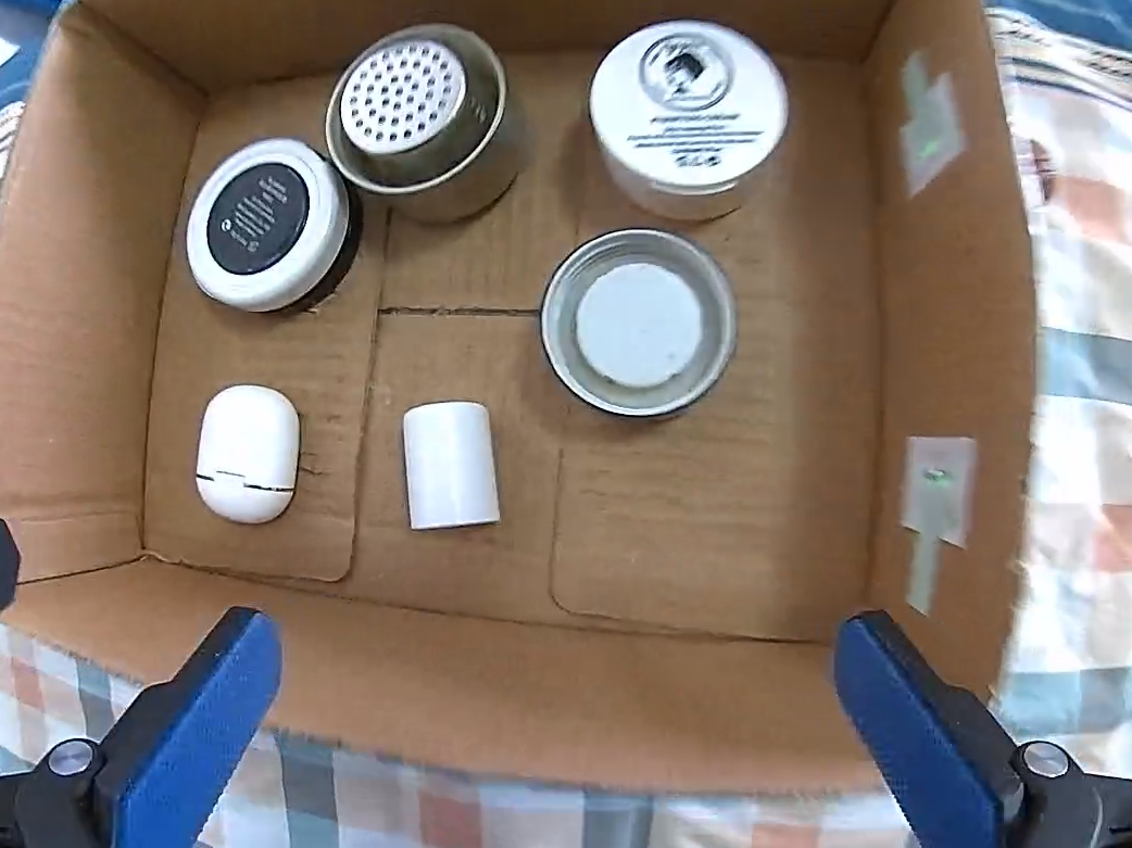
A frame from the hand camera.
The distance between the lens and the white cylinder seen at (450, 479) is 23 centimeters.
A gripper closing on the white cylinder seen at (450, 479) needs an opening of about 3 centimeters.
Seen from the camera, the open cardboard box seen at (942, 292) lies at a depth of 18 centimeters.
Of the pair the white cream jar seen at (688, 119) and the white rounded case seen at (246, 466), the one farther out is the white rounded case.
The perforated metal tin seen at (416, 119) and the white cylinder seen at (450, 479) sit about 12 centimeters from each other.
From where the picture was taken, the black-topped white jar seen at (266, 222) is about 24 centimeters away.
